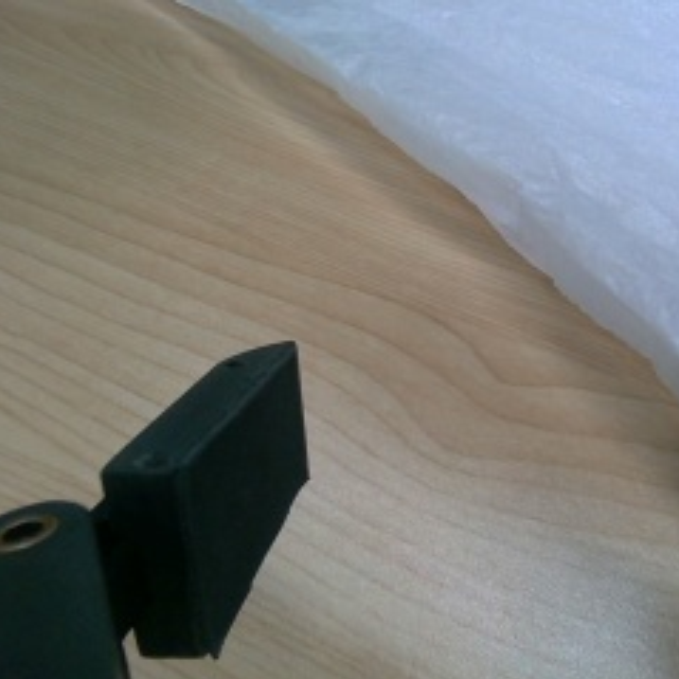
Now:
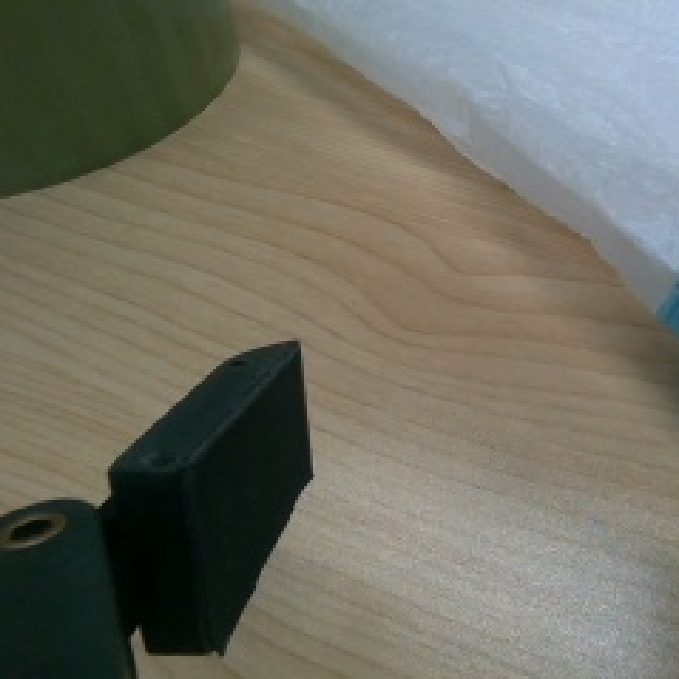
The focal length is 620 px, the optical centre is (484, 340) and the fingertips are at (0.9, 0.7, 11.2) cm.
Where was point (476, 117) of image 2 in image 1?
[527, 213]
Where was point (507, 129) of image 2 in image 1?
[561, 232]
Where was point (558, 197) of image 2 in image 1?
[617, 313]
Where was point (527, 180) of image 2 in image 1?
[582, 289]
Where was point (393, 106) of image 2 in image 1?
[436, 184]
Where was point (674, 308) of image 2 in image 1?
out of view
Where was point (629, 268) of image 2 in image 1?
out of view
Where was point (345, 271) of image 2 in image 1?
[383, 376]
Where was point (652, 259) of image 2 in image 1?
out of view
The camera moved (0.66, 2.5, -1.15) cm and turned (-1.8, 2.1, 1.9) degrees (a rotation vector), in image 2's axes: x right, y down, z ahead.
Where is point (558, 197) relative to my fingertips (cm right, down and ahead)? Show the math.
Match in image 1: (617, 313)
Lens distortion: small
Without the rotation = (617, 313) rotated by (1.8, -2.1, -1.9) degrees = (592, 290)
Shift in y = 290 - 197 = 93 px
Pixels from centre = 290 - 340 = -50 px
Depth = (focal length · move down - pixels from centre · move ahead) / shift = (620 · 2.5 - (-50) · (-1.15)) / 93 = (1550 - 57.5) / 93 = 1492.5 / 93 = 16.0 cm
Right of the camera = (x - centre x) · depth / focal length = (558 - 484) · 16.0 / 620 = 1.9 cm
Down from the camera = (y - centre y) · depth / focal length = (197 - 340) · 16.0 / 620 = -3.7 cm
From the fingertips = (right, down, depth) - fingertips = (1.9, -3.7, 16.0) - (0.9, 0.7, 11.2) = (1.0, -4.4, 4.8) cm
Would closing now pinch that exact spot? no
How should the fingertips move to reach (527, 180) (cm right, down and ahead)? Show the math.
Match in image 1: (582, 289)
Lens distortion: small
Without the rotation = (582, 289) rotated by (1.8, -2.1, -1.9) degrees = (557, 267)
Shift in y = 267 - 180 = 87 px
Pixels from centre = 267 - 340 = -73 px
Depth = (focal length · move down - pixels from centre · move ahead) / shift = (620 · 2.5 - (-73) · (-1.15)) / 87 = (1550 - 83.95) / 87 = 1466.05 / 87 = 16.9 cm
Right of the camera = (x - centre x) · depth / focal length = (527 - 484) · 16.9 / 620 = 1.2 cm
Down from the camera = (y - centre y) · depth / focal length = (180 - 340) · 16.9 / 620 = -4.4 cm
From the fingertips = (right, down, depth) - fingertips = (1.2, -4.4, 16.9) - (0.9, 0.7, 11.2) = (0.3, -5.1, 5.7) cm
Would closing now pinch that exact spot? no
